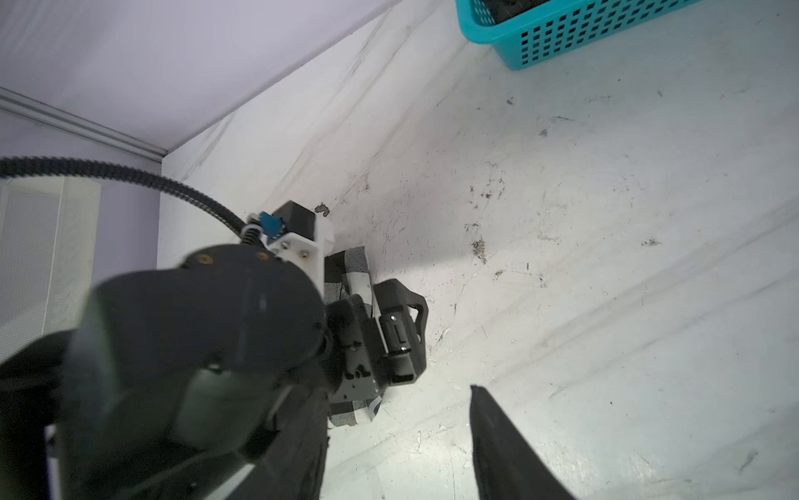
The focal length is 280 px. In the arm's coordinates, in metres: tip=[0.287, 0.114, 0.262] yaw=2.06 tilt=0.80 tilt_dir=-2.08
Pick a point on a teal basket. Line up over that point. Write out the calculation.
Teal basket: at (584, 38)
Going straight down, the gripper lands at: (502, 330)
Offset right in the image: about 0.104 m
Offset up in the image: about 0.280 m
Image right, in the arm's axes = (cos(yaw), sin(yaw)) = (cos(2.06), sin(2.06)) = (-0.470, 0.883)
Image up, in the arm's axes = (-sin(yaw), cos(yaw)) = (-0.883, -0.470)
Move = offset right * image right + offset up * image up = 0.104 * (-0.470, 0.883) + 0.280 * (-0.883, -0.470) = (-0.296, -0.040) m
New position = tip + move = (0.287, 0.114) + (-0.296, -0.040) = (-0.009, 0.074) m
Distance to move = sqrt((-0.296)^2 + (-0.040)^2) = 0.299 m
Lined up before the move (within 0.02 m)? 0.299 >= 0.02, so no
